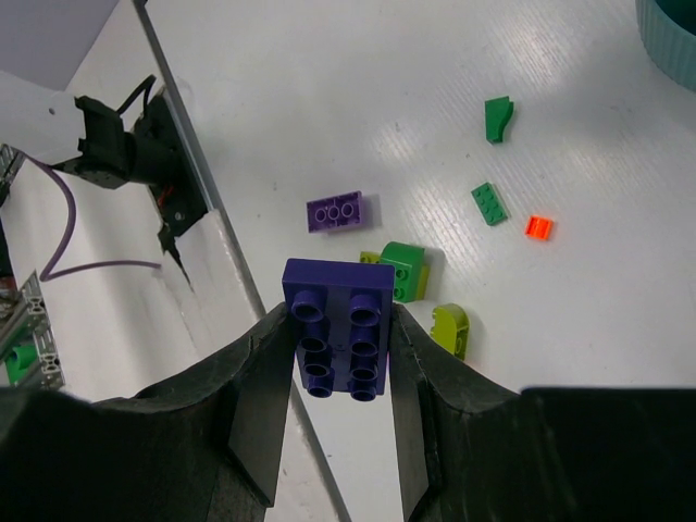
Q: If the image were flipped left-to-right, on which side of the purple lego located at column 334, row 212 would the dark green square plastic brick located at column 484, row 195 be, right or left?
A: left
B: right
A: A
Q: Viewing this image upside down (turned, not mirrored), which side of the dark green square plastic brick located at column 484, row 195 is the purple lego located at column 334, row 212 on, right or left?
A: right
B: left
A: A
